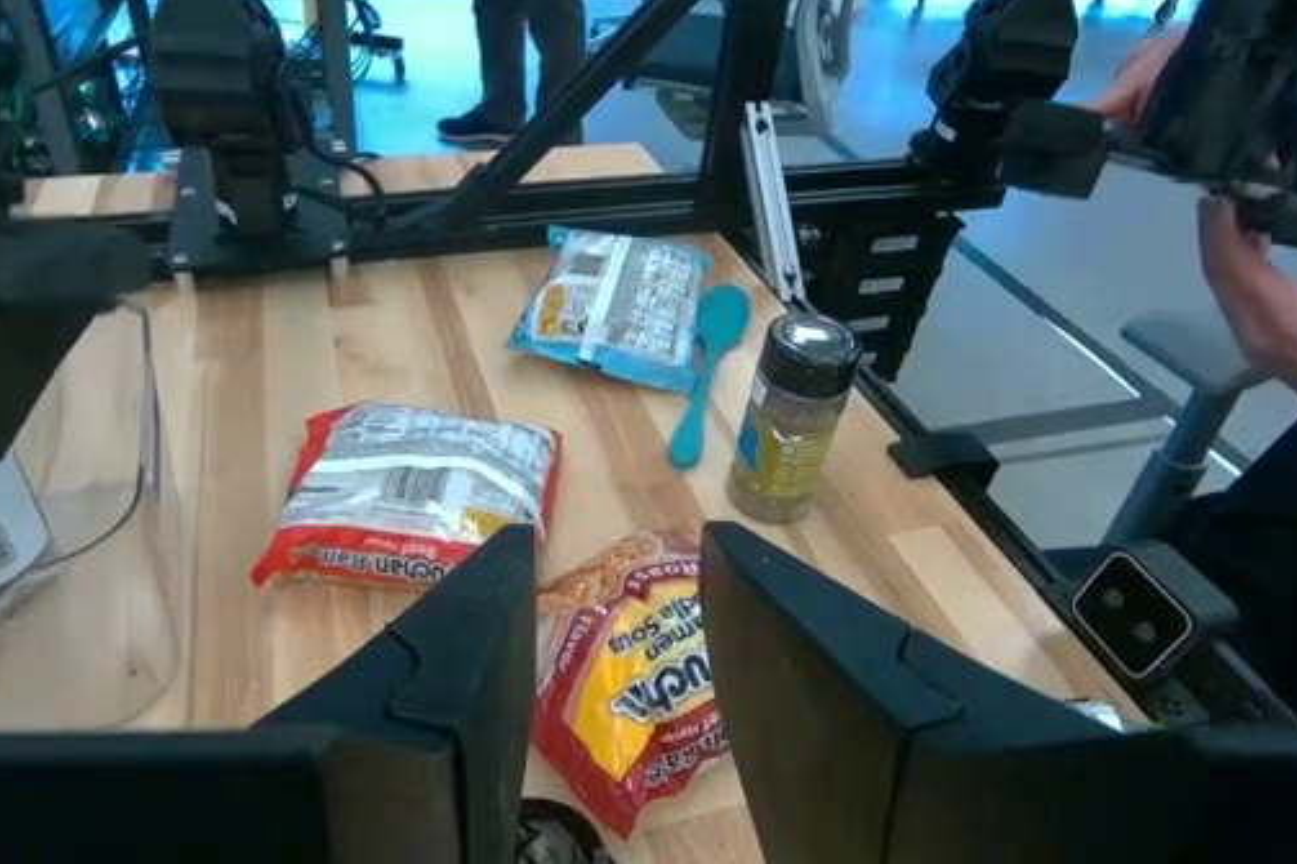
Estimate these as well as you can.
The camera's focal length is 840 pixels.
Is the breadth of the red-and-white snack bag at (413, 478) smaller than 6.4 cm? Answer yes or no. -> no
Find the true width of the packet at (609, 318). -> 10.2 cm
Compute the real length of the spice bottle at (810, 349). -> 11.0 cm
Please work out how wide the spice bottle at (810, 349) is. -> 4.1 cm
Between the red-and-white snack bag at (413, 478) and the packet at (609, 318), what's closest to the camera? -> the red-and-white snack bag
